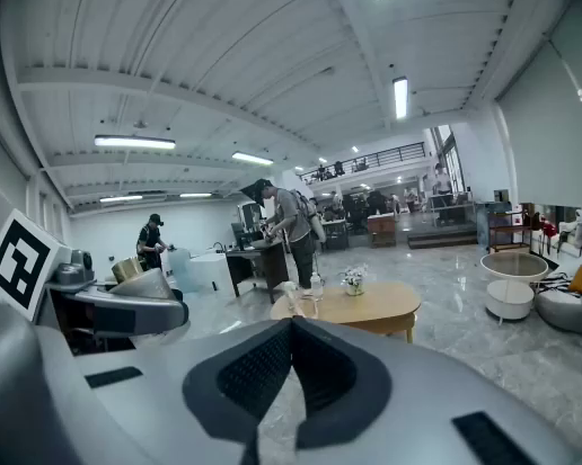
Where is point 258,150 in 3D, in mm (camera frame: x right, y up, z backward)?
(-753, 1920, -3731)

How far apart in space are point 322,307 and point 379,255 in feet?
8.67

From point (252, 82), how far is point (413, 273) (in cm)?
328.1

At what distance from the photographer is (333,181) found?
5263mm

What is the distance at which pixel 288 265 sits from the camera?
3796mm

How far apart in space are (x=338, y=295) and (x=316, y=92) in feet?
8.70

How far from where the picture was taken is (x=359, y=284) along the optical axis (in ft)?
3.48

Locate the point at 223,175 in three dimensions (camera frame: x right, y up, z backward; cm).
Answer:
(-200.3, 171.8, -478.0)

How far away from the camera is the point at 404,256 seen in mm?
2752

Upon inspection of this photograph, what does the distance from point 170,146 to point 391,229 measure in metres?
4.37

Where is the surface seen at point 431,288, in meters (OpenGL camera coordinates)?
(1.571, -0.629, -1.529)

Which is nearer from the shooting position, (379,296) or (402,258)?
(379,296)

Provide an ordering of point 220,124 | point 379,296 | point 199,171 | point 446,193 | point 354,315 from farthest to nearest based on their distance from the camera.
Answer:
1. point 199,171
2. point 446,193
3. point 220,124
4. point 379,296
5. point 354,315

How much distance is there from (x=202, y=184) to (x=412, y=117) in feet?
19.10

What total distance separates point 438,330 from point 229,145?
4.18 meters

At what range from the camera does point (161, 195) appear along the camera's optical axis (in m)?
4.39

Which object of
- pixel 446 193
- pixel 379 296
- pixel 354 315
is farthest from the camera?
pixel 446 193

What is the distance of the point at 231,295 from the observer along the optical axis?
2.61 metres

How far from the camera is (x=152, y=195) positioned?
4.18 m

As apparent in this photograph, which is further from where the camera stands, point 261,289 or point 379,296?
point 261,289

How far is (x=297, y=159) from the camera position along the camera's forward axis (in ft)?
15.21

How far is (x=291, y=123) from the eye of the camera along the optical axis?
2851mm

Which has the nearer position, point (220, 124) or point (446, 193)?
point (220, 124)
